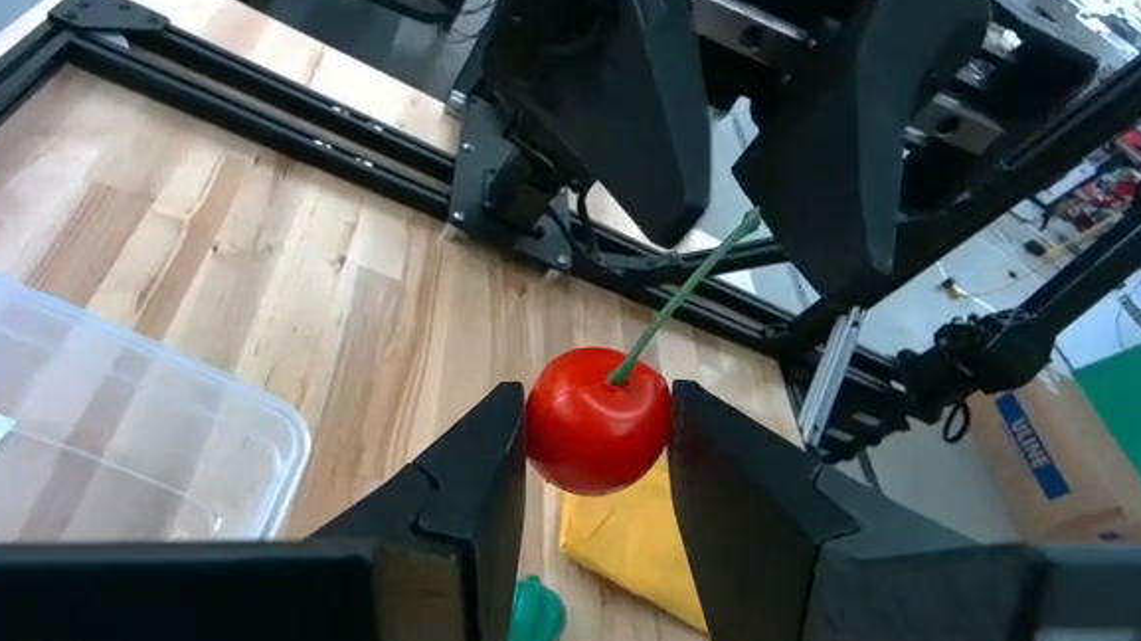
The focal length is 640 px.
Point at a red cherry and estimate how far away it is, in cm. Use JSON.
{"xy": [598, 424], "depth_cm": 9.6}
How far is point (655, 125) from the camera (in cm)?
11.1
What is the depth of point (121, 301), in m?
0.383
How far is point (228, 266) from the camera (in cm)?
43.8
